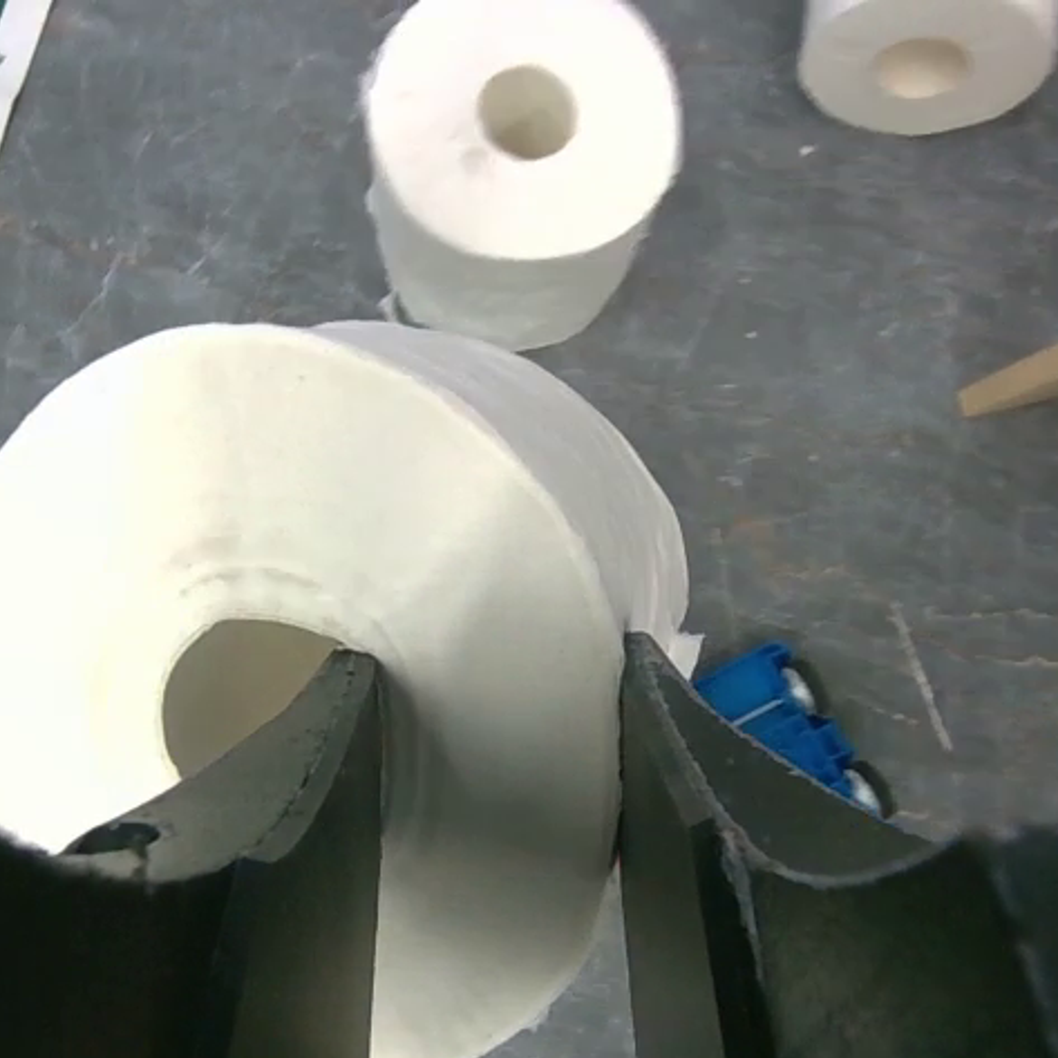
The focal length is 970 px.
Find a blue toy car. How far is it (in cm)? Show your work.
Position in the image: (759, 694)
Endpoints: (732, 661), (887, 816)
Span in pixels = sqrt((887 - 732)**2 + (816 - 661)**2) = 219 px
Physical span ~ 8.6 cm
Depth = focal length * physical span / span in pixels = 970 * 8.6 / 219 = 38.1 cm
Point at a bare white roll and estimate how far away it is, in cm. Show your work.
Position in the image: (522, 90)
Endpoints: (374, 175), (674, 175)
Span in pixels = 674 - 374 = 300 px
Physical span ~ 10.5 cm
Depth = focal length * physical span / span in pixels = 970 * 10.5 / 300 = 34.0 cm
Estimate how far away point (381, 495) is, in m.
0.126
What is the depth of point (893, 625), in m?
0.436
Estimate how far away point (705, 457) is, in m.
0.436
